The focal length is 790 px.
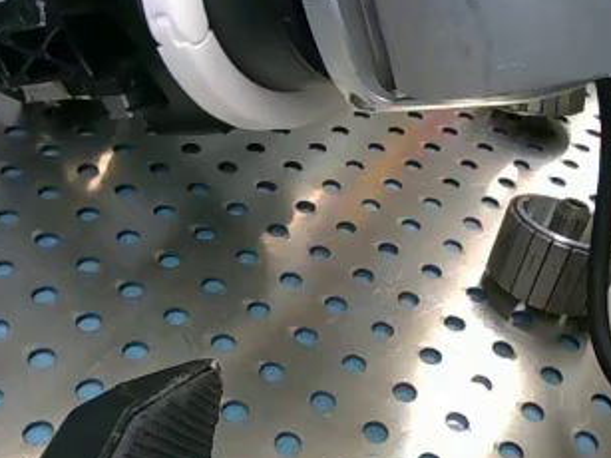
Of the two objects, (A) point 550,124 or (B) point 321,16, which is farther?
(A) point 550,124

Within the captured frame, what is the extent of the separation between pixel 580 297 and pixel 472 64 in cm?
11.8

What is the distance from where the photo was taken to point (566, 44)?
141mm

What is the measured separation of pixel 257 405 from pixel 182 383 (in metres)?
0.125

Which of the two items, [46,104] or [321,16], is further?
[46,104]

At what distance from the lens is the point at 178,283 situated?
248mm

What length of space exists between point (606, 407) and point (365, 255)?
0.301 feet

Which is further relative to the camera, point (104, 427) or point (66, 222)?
point (66, 222)

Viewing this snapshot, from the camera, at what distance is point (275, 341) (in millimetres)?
234

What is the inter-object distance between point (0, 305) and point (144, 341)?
4.2 cm

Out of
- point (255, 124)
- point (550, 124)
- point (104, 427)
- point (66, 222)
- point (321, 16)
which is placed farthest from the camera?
point (550, 124)

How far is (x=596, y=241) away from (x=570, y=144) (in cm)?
17.2

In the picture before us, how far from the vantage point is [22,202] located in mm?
268

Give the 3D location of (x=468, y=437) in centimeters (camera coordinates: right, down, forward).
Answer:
(4.6, 5.9, 21.5)

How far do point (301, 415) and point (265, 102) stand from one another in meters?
0.084

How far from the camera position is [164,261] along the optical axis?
0.844 ft

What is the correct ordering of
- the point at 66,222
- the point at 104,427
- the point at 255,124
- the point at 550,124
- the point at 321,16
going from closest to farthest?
the point at 104,427 < the point at 321,16 < the point at 255,124 < the point at 66,222 < the point at 550,124

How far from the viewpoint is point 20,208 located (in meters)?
0.266

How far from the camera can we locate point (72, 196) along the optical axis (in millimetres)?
273

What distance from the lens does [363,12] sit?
0.161 m

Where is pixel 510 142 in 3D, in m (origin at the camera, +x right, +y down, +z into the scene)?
(0.088, -0.037, 0.331)

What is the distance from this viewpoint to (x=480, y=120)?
0.340 meters

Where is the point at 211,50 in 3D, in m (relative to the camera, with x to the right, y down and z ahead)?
(-0.021, -0.042, 0.192)
